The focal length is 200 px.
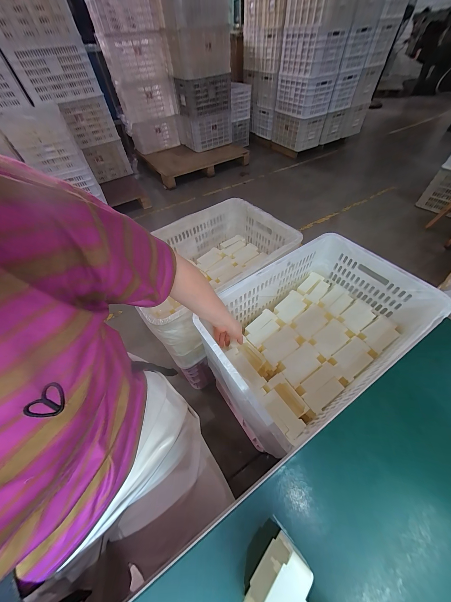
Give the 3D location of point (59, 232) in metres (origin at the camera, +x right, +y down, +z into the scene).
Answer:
(-0.130, -0.054, 0.156)

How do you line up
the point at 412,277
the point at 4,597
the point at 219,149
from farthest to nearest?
the point at 219,149, the point at 412,277, the point at 4,597

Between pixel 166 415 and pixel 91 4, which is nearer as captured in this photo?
pixel 166 415

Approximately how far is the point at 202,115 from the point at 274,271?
243.6cm

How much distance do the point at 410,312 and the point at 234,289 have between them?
1.663 ft

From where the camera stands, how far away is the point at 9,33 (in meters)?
1.26

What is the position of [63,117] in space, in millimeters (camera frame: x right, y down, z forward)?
(-1302, -1473, 1614)

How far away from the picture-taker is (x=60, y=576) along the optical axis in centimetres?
24.7

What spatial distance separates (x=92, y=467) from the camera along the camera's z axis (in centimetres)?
24.8

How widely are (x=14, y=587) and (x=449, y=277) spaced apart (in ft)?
5.72

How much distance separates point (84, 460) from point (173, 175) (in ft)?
7.83

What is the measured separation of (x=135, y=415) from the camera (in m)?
0.32

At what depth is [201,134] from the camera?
2265mm

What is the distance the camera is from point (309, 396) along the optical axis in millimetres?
509

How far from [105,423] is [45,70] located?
7.768 ft

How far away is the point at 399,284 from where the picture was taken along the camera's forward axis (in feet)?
1.84

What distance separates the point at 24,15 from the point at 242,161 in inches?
72.36

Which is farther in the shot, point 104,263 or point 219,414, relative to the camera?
point 219,414

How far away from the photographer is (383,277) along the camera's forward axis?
586 mm

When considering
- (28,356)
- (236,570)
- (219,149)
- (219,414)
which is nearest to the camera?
(28,356)

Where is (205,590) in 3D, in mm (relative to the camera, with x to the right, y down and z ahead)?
(-17, 244, 169)

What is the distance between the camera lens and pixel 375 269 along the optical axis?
595mm

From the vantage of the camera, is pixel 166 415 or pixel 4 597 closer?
pixel 4 597
